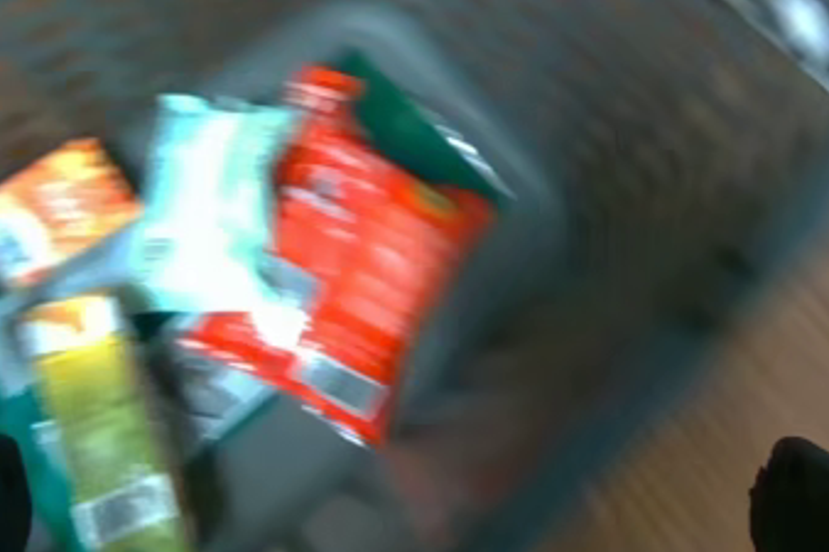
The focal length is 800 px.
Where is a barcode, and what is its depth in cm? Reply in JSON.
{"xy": [138, 506], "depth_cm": 34.8}
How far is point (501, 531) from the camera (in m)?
0.186
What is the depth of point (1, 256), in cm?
39.7
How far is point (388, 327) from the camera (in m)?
0.412
